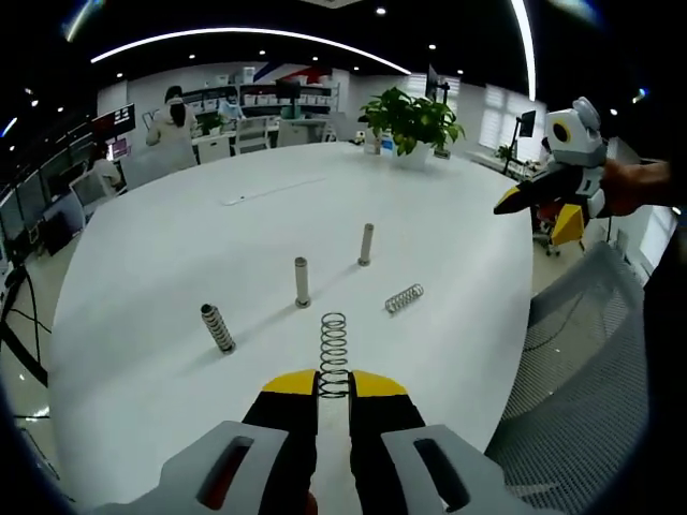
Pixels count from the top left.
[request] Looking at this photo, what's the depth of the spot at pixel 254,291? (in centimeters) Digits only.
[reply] 25.3
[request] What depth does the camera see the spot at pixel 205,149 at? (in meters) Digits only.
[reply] 2.124
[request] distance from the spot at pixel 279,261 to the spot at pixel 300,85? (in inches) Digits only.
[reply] 174.8
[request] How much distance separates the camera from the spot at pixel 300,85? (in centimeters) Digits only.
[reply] 314.4
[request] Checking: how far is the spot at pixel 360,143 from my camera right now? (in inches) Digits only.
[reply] 49.3
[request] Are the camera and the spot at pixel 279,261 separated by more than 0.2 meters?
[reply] Yes
